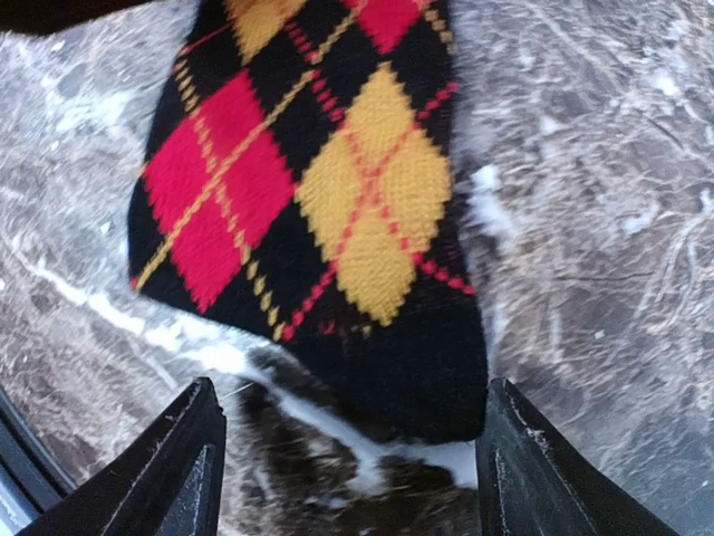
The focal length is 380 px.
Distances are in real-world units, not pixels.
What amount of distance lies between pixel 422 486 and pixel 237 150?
10.2 centimetres

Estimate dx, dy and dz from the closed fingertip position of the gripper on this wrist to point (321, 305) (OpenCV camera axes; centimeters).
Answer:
(-0.7, -2.1, 1.1)

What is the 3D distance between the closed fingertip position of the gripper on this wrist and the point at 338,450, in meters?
0.03

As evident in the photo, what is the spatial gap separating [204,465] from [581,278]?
102mm

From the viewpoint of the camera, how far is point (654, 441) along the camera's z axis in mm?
84

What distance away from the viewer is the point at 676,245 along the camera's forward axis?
83 millimetres

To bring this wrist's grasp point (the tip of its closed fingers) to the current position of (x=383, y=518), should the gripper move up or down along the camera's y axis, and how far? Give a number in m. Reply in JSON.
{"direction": "down", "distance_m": 0.043}

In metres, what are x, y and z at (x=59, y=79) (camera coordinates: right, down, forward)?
(-0.117, -0.077, 0.112)

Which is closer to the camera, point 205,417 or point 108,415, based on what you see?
point 205,417

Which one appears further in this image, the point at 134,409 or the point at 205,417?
the point at 134,409

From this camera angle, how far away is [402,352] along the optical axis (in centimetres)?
8.9

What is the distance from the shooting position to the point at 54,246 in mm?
111

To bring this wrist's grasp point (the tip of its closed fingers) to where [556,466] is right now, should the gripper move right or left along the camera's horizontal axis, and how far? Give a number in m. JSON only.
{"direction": "right", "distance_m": 0.031}

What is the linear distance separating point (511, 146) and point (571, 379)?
0.06 meters

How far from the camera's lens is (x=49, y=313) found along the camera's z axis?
111 millimetres

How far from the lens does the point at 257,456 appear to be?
100 millimetres

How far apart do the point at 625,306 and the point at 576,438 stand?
0.04 m

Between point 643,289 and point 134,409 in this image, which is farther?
point 134,409

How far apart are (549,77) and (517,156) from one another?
0.03 m

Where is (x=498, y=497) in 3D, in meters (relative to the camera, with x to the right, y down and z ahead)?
(0.032, 0.049, 0.067)

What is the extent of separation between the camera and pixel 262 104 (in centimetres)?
8.9

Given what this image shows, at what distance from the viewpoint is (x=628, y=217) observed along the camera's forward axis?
8.6 cm

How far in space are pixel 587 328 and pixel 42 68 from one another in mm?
224

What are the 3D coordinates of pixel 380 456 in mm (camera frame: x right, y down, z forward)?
(10, 51, 95)

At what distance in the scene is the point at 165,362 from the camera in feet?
0.34
